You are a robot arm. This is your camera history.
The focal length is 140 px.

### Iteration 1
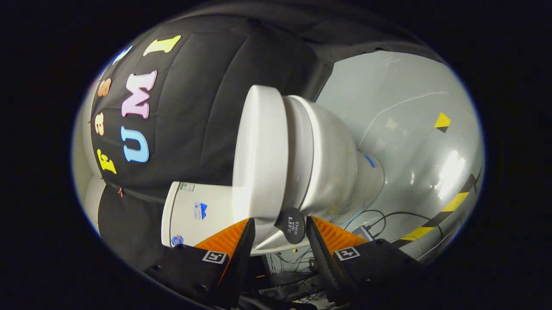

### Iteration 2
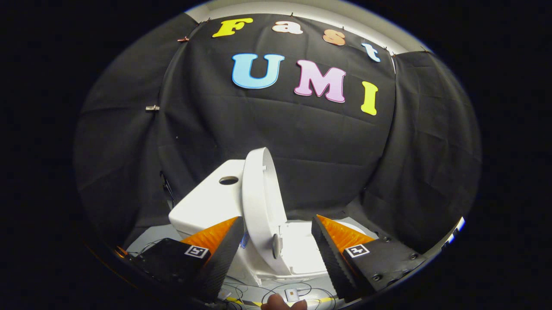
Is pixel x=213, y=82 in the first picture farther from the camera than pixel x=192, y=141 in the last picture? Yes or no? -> no
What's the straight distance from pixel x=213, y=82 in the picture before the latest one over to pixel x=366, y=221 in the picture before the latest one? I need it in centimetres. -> 94.8 cm
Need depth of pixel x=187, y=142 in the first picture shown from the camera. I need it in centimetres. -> 70.9 cm
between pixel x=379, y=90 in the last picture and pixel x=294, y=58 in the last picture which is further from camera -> pixel x=379, y=90 in the last picture
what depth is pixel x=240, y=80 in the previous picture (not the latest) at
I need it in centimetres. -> 60.0 cm
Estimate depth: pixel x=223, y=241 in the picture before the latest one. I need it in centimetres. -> 8.7 cm
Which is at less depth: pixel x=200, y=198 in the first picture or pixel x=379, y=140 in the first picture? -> pixel x=379, y=140 in the first picture
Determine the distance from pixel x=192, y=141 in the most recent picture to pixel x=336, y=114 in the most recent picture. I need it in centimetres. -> 91.3 cm
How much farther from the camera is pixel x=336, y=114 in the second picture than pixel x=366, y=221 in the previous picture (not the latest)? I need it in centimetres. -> 43.0 cm
